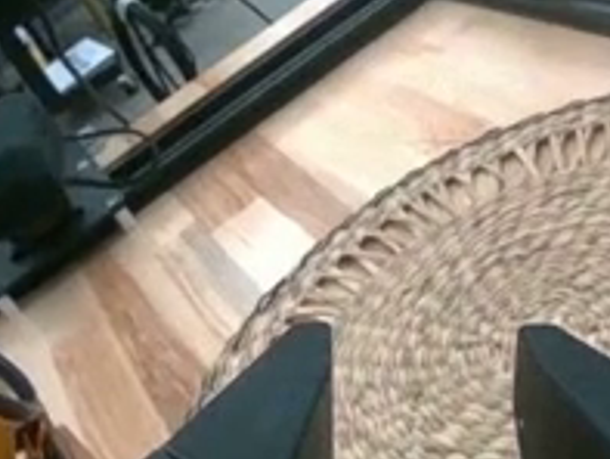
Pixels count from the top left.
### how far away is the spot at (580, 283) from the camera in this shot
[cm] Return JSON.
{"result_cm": 46.2}

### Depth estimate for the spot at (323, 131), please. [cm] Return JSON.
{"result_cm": 73.1}

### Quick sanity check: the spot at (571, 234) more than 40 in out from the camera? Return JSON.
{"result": false}

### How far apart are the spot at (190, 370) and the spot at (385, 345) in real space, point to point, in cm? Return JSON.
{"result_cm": 13.2}

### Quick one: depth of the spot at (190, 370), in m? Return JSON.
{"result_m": 0.578}

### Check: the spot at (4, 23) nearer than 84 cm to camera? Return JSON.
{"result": false}

